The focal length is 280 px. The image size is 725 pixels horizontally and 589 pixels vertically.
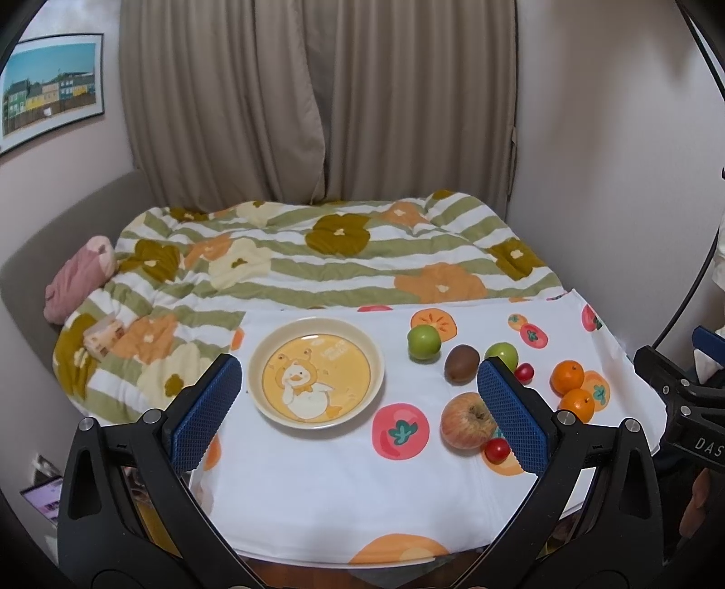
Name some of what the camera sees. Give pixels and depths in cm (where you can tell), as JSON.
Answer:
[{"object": "striped flower quilt", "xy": [326, 258], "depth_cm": 98.7}, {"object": "red apple", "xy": [467, 419], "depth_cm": 26.8}, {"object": "pink pillow", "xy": [77, 281]}, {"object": "white fruit-print cloth", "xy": [326, 490], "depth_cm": 25.6}]

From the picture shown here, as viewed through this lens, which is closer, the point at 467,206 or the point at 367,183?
the point at 467,206

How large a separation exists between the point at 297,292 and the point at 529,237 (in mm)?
1181

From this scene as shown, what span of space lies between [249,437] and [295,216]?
103.2 cm

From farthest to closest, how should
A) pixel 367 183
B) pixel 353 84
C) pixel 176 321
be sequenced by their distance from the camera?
pixel 367 183, pixel 353 84, pixel 176 321

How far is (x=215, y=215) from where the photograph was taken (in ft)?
4.517

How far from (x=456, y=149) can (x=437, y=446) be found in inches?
55.89

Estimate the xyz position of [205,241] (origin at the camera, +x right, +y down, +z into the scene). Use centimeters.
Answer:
(-68.7, -15.9, 109.1)

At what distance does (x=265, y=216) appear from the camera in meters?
1.256

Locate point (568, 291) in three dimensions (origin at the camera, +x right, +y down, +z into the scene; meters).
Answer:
(0.906, 0.058, 0.975)

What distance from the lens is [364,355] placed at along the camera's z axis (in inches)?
16.44

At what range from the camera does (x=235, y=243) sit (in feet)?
3.388

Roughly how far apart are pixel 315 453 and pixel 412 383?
17.1cm

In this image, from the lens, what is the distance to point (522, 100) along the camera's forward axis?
3.478ft

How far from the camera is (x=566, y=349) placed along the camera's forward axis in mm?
401

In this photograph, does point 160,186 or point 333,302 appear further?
point 160,186

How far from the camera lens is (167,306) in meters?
0.788

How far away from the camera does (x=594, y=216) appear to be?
0.778 metres
